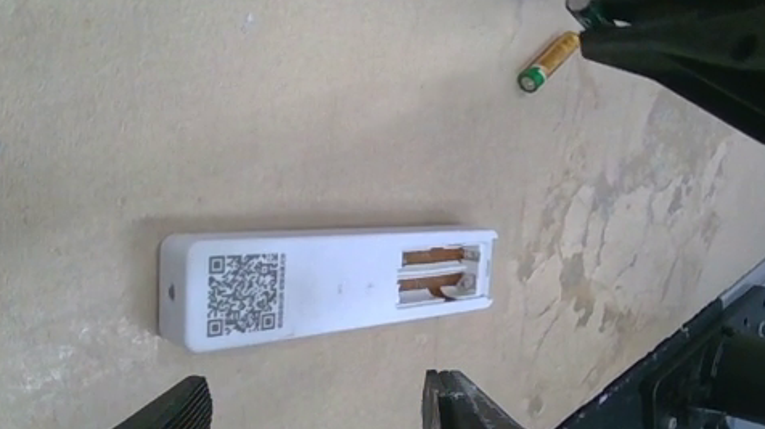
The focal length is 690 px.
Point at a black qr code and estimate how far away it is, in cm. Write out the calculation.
Pixel: (245, 302)
Endpoints: (246, 254), (246, 331)
Size in the image = 331 − 254 = 77 px
Actual size ≈ 2.5 cm
Depth = focal length × actual size / size in the image = 690 × 2.5 / 77 = 22.4 cm
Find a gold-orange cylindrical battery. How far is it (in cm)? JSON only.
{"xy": [563, 45], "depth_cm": 33.9}
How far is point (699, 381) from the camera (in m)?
0.494
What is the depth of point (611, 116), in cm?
39.0
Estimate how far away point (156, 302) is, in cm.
22.3
